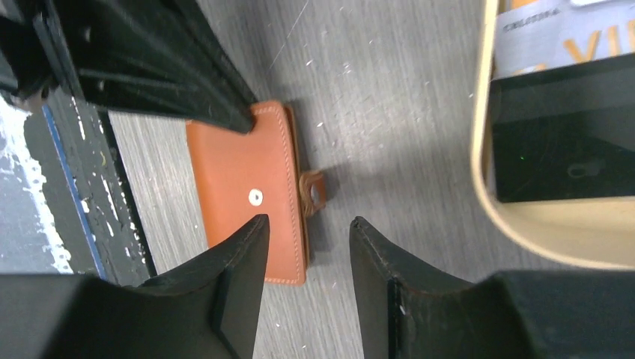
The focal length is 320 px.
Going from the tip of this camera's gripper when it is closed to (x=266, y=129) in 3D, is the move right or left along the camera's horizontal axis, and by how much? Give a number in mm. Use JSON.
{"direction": "left", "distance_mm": 22}

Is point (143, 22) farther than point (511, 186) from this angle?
No

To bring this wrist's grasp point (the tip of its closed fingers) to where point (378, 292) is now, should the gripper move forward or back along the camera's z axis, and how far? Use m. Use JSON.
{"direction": "back", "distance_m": 0.069}

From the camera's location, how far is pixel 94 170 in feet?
0.89

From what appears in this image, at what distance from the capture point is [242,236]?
0.11m

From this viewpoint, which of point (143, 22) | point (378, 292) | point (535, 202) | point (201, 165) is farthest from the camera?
point (201, 165)

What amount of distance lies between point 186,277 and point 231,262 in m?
0.01

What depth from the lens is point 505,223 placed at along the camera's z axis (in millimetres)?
120

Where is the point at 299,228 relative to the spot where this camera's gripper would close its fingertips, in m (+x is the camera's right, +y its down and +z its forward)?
(-0.005, 0.006, 0.024)

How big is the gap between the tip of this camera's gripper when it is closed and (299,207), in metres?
0.03

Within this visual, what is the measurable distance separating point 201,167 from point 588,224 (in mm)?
198

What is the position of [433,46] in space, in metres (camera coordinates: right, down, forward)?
(0.058, -0.066, 0.154)

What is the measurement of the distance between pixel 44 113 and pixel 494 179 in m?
0.34

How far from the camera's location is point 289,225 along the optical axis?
17.6 cm

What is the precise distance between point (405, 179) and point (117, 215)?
0.784ft

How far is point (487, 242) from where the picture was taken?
0.536 ft

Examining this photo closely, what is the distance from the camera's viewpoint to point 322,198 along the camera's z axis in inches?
7.36

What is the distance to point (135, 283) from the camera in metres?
0.28

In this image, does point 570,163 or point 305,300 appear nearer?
point 570,163

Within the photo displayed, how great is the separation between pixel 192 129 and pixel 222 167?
0.106 feet

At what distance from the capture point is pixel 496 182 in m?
0.14

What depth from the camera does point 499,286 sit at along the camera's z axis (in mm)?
35

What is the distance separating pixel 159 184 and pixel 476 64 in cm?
22.2

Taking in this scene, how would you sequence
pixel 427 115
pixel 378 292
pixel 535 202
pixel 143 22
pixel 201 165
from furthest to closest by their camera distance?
pixel 201 165 → pixel 427 115 → pixel 535 202 → pixel 143 22 → pixel 378 292

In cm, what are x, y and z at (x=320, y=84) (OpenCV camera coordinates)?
(0.4, -5.5, 18.0)

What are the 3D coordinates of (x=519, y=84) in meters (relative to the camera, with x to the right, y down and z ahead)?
(0.084, -0.040, 0.130)

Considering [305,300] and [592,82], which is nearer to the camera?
[592,82]
